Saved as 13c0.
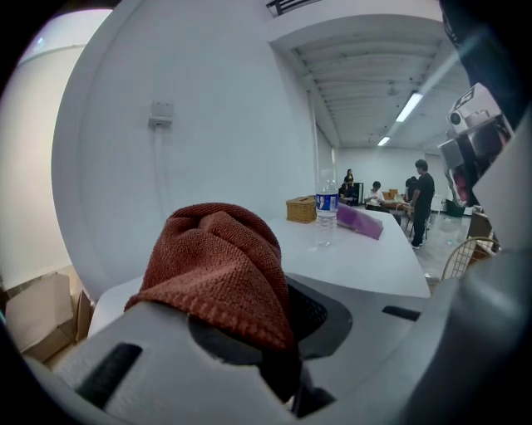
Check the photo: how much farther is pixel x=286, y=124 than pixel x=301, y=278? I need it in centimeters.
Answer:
74.4 centimetres
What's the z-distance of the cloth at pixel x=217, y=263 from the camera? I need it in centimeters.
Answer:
5.9 centimetres
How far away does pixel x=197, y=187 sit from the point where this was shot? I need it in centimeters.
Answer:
47.6 centimetres
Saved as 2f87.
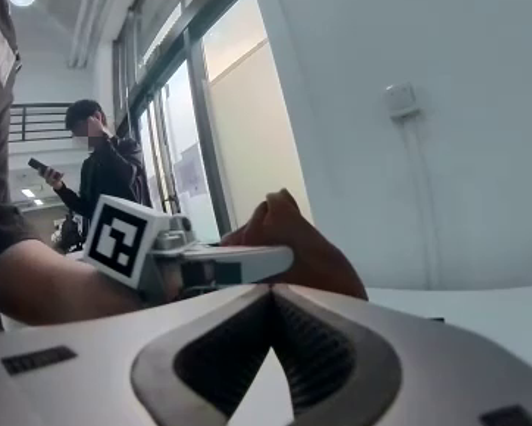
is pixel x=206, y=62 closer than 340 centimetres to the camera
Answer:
yes
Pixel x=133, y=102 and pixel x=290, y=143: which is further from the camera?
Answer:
pixel x=133, y=102
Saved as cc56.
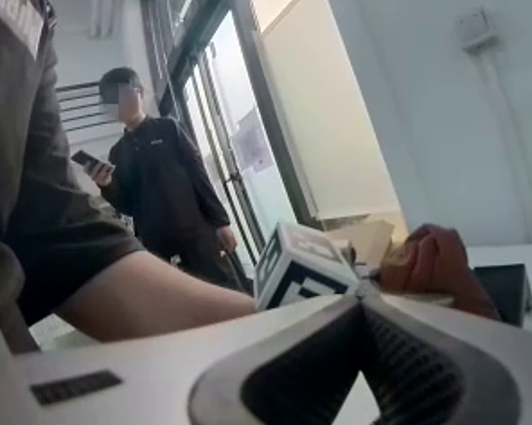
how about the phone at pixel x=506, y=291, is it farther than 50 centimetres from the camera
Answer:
no
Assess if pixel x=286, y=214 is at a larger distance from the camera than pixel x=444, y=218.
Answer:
yes
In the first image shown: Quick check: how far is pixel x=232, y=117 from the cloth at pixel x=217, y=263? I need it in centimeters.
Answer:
73.9 centimetres
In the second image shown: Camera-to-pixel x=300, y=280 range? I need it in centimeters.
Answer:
20.8 centimetres
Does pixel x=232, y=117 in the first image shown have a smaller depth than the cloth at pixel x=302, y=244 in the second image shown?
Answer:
no
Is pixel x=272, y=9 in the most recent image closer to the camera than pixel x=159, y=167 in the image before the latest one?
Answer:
yes
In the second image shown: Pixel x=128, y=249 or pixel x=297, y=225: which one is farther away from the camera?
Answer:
pixel x=297, y=225
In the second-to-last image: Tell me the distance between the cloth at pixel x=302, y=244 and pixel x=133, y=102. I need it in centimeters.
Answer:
306.6 centimetres
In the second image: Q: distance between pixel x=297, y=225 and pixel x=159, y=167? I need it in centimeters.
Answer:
236.7 centimetres
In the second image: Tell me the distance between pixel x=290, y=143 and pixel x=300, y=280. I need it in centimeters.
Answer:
107.4 centimetres
